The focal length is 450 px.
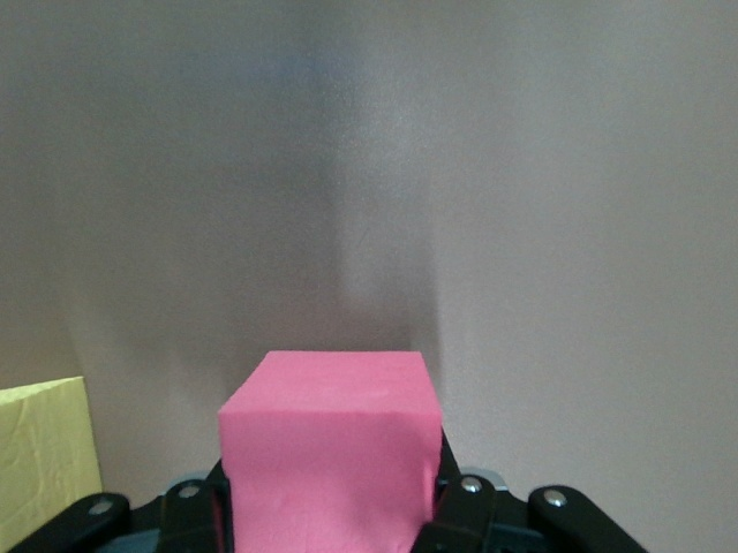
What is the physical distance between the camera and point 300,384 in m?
0.137

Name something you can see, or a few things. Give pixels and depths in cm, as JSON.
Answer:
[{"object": "yellow cube", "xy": [43, 455], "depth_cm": 14.4}, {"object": "pink block", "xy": [333, 444], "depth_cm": 11.4}]

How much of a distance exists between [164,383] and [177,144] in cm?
9.4

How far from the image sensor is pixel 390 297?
0.182 metres

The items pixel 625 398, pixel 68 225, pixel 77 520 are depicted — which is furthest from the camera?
pixel 625 398

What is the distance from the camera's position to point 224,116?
0.177 m

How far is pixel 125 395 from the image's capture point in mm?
172

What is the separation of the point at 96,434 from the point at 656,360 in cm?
23.3

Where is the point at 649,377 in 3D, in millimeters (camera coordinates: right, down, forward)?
(121, 43, 192)

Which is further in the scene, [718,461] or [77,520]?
[718,461]

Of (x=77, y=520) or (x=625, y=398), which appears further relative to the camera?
(x=625, y=398)

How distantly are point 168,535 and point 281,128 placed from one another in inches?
5.66

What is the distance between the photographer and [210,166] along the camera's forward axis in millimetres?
176

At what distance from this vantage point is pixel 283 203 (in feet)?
0.585

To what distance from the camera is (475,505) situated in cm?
10.5

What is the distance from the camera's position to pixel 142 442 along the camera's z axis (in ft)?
0.564

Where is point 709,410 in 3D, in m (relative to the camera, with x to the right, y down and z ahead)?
(0.149, 0.058, 0.195)

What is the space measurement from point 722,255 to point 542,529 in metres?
0.166
